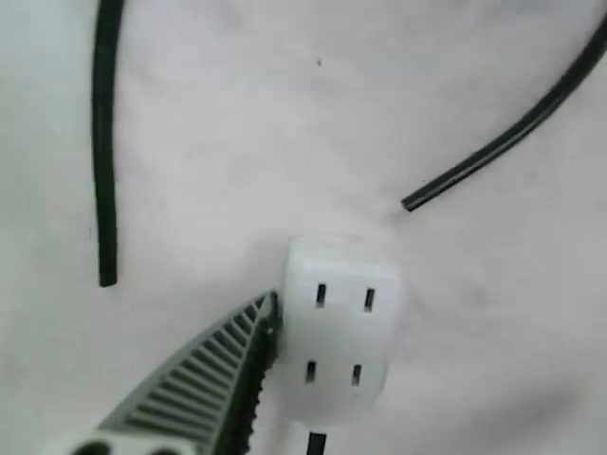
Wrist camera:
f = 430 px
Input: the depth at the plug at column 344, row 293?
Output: 4.3 inches.
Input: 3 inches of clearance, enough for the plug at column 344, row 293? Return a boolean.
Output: True
